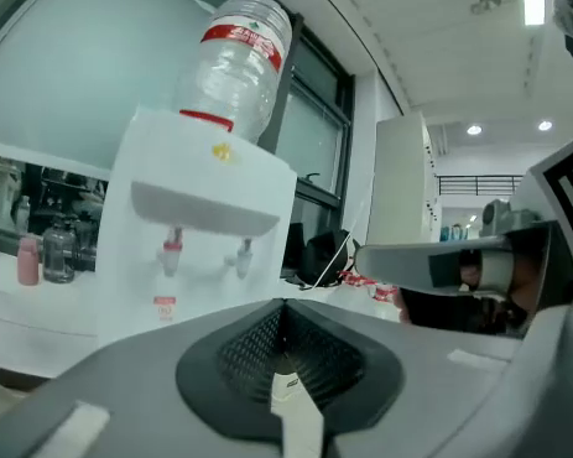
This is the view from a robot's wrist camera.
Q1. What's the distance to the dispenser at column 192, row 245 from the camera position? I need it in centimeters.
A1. About 27.4 centimeters.

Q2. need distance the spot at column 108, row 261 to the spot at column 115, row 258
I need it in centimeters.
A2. About 1.1 centimeters.

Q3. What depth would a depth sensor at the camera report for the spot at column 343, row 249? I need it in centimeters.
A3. About 114.0 centimeters.

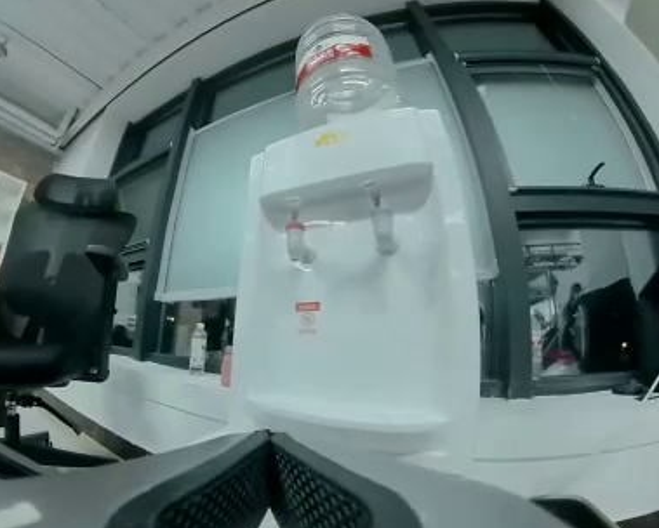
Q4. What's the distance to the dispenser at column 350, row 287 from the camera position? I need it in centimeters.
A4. About 33.3 centimeters.

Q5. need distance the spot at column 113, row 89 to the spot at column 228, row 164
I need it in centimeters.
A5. About 178.8 centimeters.

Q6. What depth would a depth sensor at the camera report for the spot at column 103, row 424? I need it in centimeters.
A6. About 73.4 centimeters.

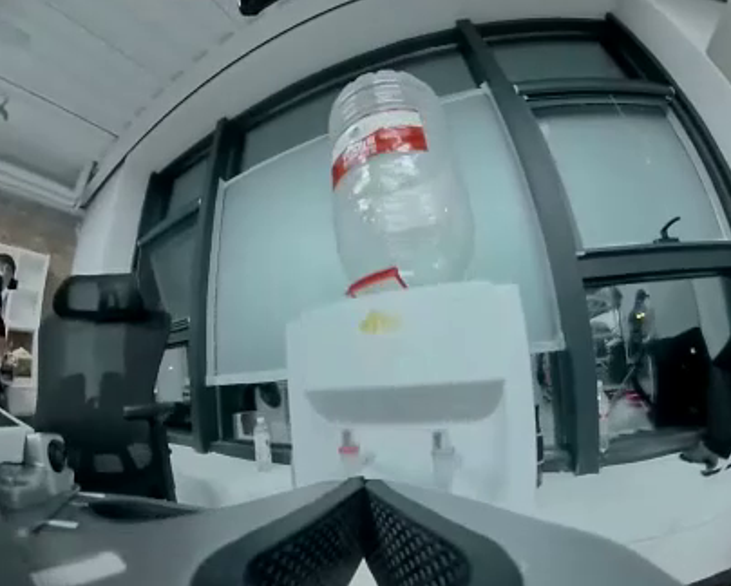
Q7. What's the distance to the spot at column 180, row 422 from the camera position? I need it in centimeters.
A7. About 137.9 centimeters.

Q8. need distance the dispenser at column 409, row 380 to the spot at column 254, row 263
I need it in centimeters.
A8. About 128.4 centimeters.

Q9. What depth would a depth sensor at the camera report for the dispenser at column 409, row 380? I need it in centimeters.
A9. About 27.4 centimeters.

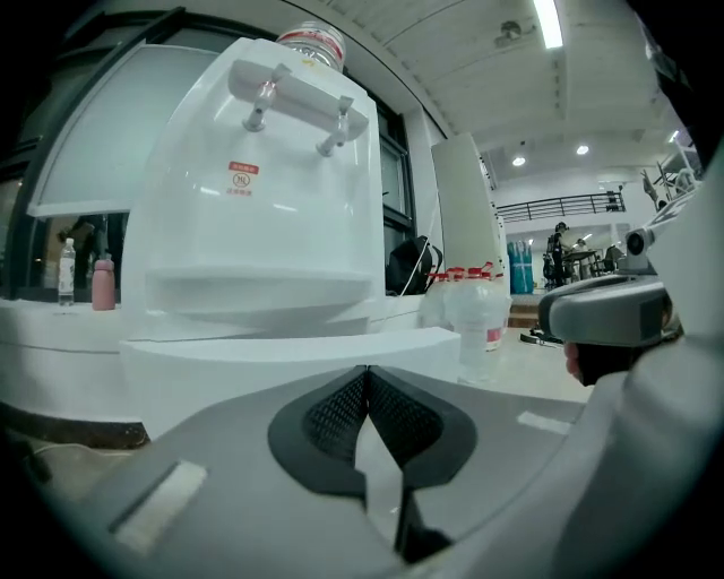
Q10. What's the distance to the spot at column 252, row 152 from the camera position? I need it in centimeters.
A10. About 15.0 centimeters.

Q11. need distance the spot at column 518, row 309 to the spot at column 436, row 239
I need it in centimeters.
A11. About 130.0 centimeters.

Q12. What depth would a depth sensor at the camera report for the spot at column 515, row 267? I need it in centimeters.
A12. About 223.9 centimeters.

